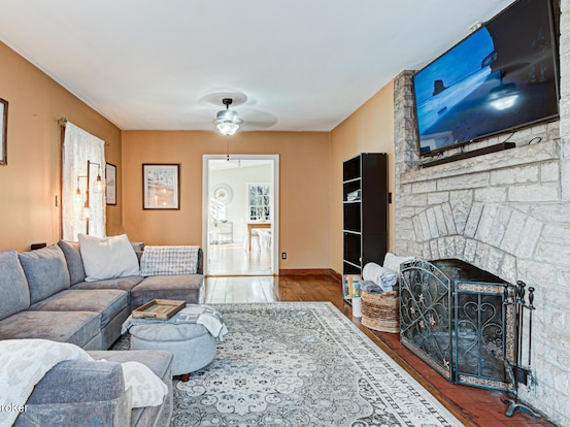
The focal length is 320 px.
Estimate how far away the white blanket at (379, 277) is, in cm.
317.9
